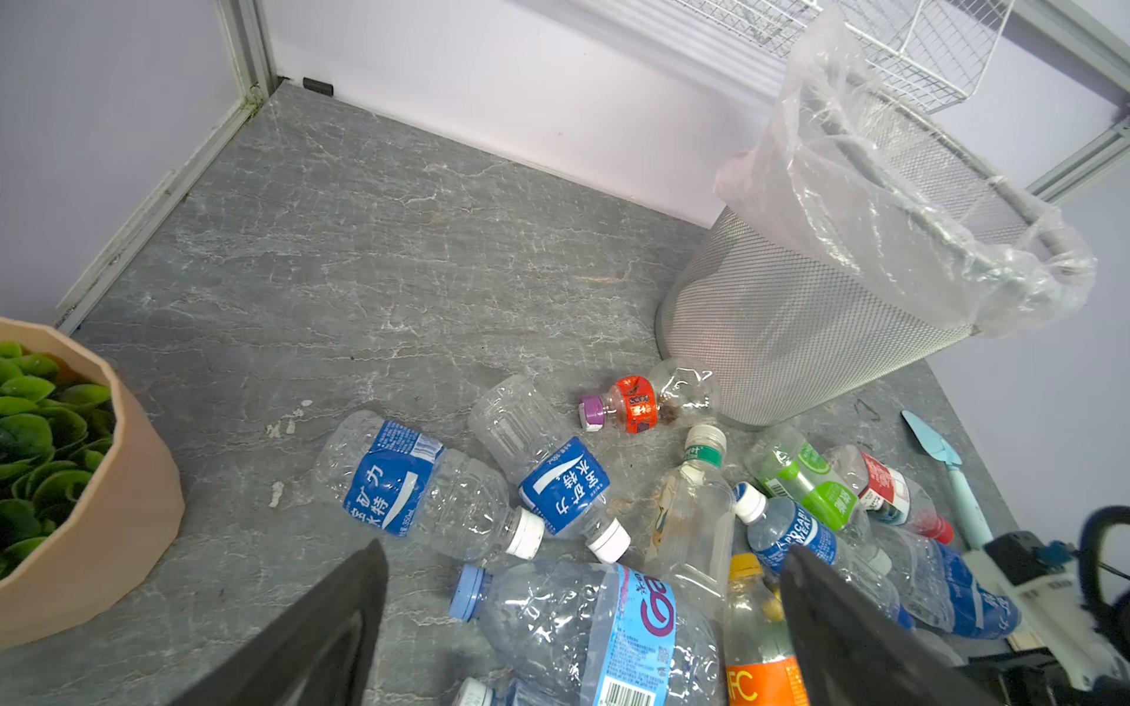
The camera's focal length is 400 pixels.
Measured across, the light blue label near (394, 469) comes to 2 inches.
Looking at the light blue label near (394, 469) and the light blue trowel near (971, 518), the camera sits closer to the light blue label.
